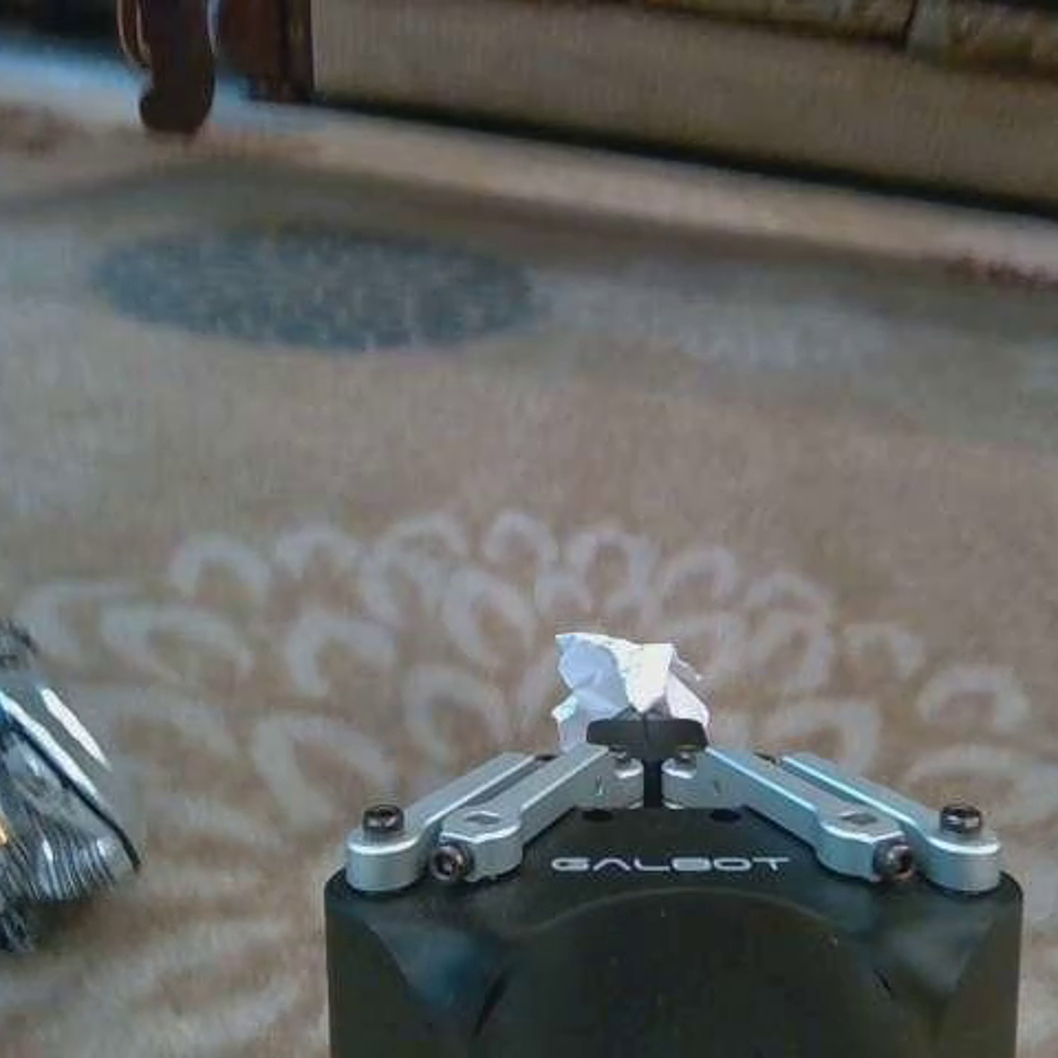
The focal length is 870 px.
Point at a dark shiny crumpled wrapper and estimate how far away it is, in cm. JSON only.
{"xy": [3, 783], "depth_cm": 19.1}
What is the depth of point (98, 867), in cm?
19.5
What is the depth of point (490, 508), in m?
0.42
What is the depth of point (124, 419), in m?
0.46
